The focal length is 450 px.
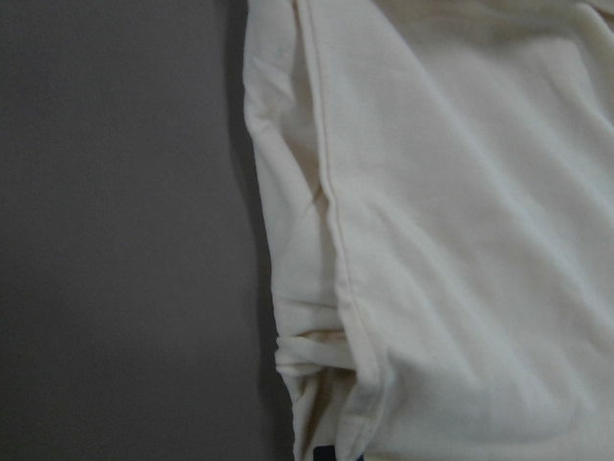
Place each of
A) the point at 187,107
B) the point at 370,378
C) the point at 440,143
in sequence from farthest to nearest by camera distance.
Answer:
1. the point at 440,143
2. the point at 187,107
3. the point at 370,378

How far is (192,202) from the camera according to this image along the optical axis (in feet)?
0.53

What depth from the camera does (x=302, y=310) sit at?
0.15 metres

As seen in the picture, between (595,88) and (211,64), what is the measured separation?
17.3 cm

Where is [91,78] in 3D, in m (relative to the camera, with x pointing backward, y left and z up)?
(-0.157, 0.075, 0.053)

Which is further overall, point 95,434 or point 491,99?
point 491,99

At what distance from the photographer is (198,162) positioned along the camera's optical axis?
0.535 ft

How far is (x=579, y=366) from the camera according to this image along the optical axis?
7.38 inches

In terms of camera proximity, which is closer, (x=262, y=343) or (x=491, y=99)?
(x=262, y=343)

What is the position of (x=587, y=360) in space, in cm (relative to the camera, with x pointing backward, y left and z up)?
(-18.9, -11.8, -5.4)

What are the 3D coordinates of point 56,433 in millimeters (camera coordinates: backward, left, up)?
(-148, 83, -67)

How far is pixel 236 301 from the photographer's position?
16.3 cm

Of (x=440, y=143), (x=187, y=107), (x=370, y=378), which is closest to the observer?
(x=370, y=378)

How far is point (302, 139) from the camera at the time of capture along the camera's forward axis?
0.16 m

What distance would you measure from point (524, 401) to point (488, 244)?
6.1 cm

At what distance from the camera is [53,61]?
0.15 m

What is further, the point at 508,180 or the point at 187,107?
the point at 508,180

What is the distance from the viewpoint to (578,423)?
18.3cm

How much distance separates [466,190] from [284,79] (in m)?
0.09

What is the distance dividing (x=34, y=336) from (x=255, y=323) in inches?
2.88

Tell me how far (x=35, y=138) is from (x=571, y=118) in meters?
0.22

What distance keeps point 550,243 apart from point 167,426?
169mm

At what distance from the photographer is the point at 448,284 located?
0.17 meters
